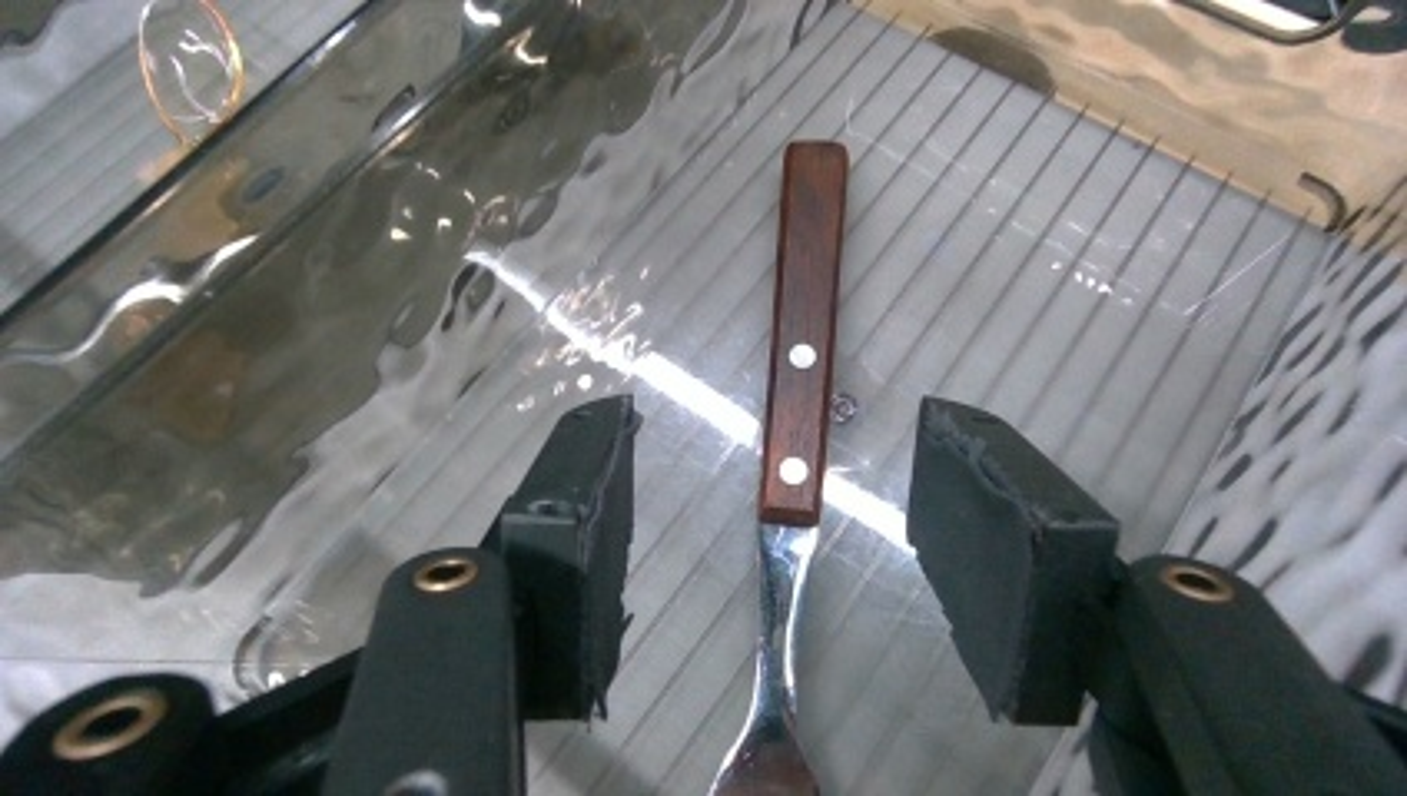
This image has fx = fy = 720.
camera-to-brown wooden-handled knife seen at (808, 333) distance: 17 centimeters.
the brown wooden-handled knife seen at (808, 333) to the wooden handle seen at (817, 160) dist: 5 centimeters.
